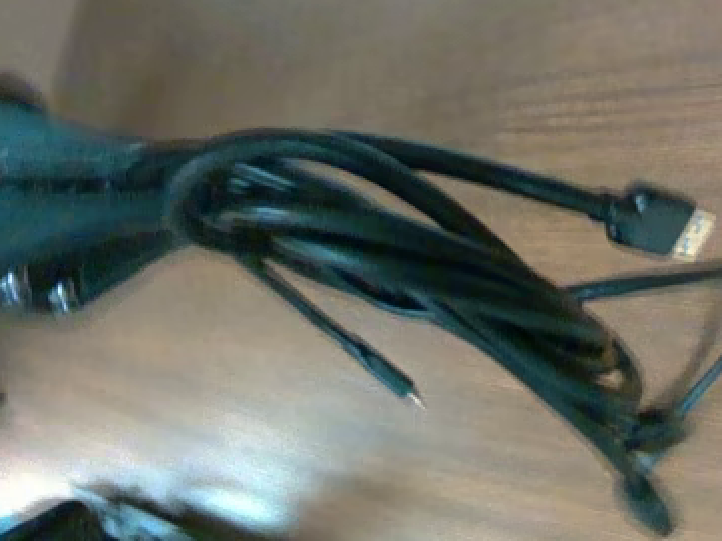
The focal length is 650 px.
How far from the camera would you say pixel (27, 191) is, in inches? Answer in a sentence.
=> The range from the camera to pixel (27, 191) is 6.1 in.
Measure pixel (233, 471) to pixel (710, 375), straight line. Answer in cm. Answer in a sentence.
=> From pixel (233, 471) to pixel (710, 375) it is 38.1 cm.
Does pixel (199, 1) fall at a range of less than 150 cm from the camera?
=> yep
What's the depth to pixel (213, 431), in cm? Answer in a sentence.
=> The distance from the camera to pixel (213, 431) is 57.6 cm.
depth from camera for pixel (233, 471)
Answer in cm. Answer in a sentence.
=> From the viewpoint of this photo, pixel (233, 471) is 54.6 cm away.
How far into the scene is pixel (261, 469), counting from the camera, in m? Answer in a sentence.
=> The depth of pixel (261, 469) is 0.526 m.
